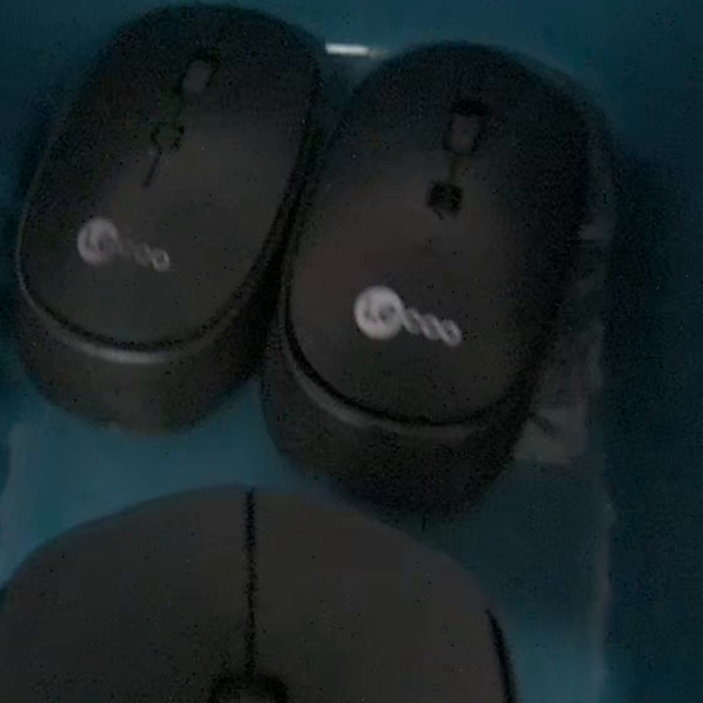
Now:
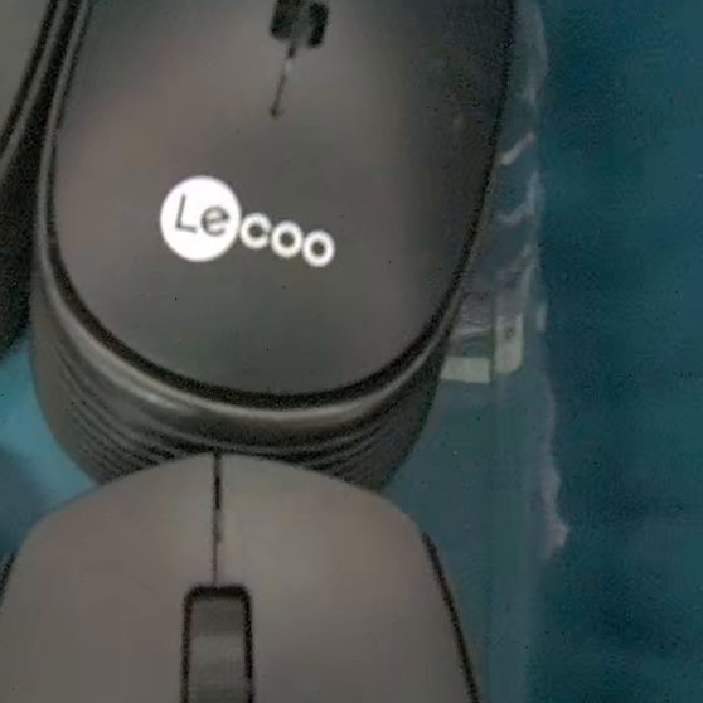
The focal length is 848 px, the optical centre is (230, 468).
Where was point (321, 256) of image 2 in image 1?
[453, 339]
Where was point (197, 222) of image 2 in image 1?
[377, 314]
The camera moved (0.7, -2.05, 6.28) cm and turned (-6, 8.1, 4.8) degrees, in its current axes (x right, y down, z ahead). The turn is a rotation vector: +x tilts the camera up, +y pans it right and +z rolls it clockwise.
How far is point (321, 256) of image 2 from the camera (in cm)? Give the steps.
Same point in image 1: (453, 339)
Lens distortion: small, but non-square pixels can throw off triangulation
Depth: about 10.9 cm
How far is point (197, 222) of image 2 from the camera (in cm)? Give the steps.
Same point in image 1: (377, 314)
Lens distortion: small, but non-square pixels can throw off triangulation
Depth: about 10.9 cm
